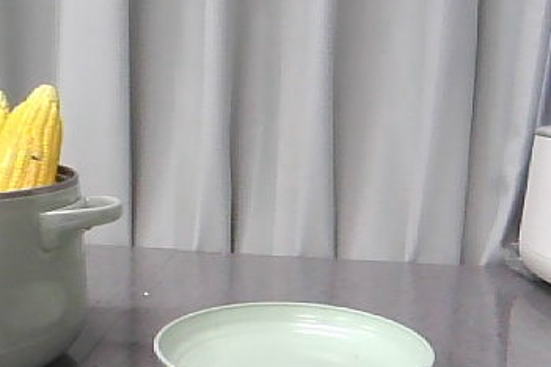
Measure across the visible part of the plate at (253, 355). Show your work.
Real span ≈ 18.7 cm
Endpoints: (153, 350), (431, 366)
Apparent span = √((431 − 153)² + (366 − 350)²) = 278 px
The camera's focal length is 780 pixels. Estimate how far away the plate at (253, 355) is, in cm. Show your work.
Depth = focal length × real span ÷ apparent span = 780 × 18.7 ÷ 278 = 52.5 cm
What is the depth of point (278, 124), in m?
0.927
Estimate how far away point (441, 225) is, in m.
0.935
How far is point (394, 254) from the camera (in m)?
0.952
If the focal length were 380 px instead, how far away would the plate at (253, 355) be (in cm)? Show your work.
Depth = focal length × real span ÷ apparent span = 380 × 18.7 ÷ 278 = 25.6 cm
